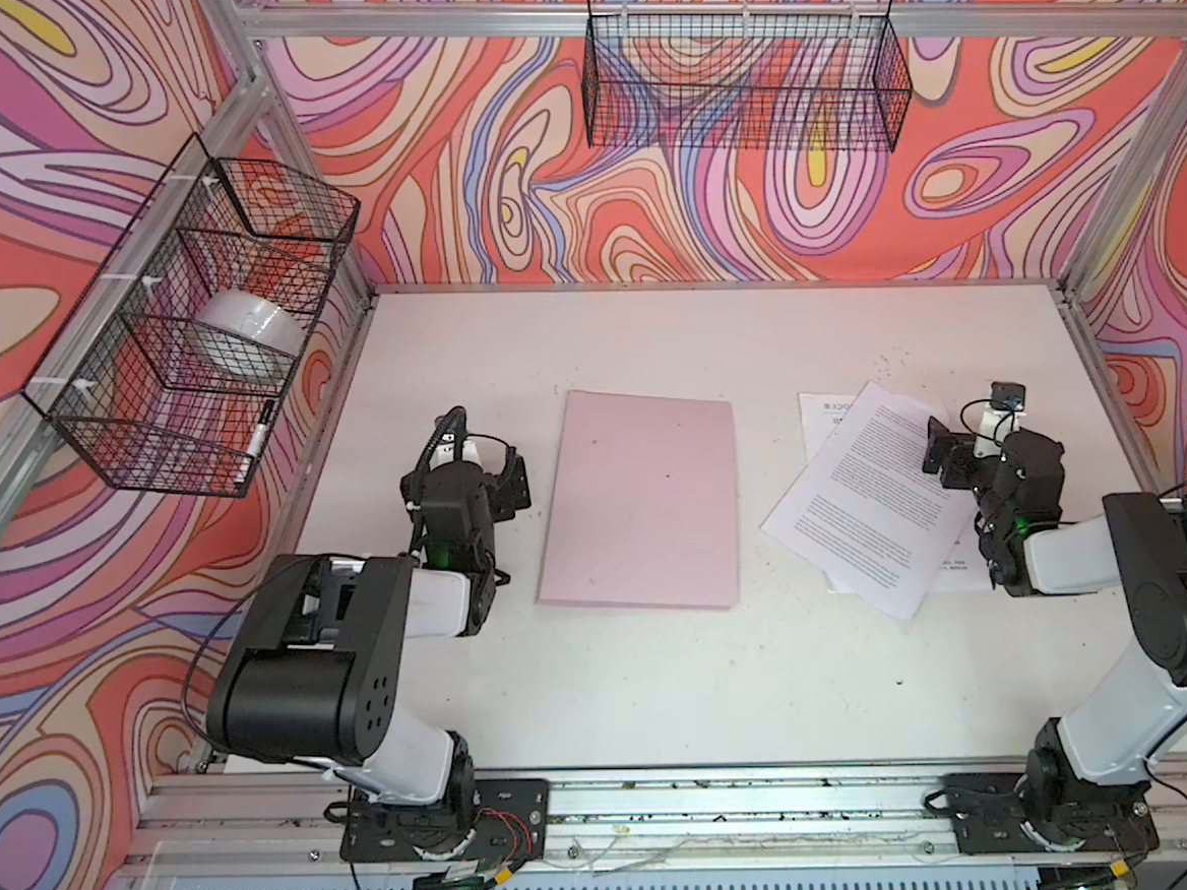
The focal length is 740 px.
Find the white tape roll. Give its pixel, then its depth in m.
(244, 333), 0.730 m
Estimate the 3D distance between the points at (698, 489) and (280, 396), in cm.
50.4
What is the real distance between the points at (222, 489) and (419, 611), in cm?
26.4
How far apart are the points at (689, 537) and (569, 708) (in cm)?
25.4
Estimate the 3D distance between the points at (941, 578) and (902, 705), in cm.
16.4
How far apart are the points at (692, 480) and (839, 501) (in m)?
0.20
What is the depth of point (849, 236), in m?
1.22
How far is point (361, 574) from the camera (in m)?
0.50
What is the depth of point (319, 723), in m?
0.44
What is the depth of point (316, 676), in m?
0.45
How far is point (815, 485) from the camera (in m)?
1.00
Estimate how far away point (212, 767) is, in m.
0.79
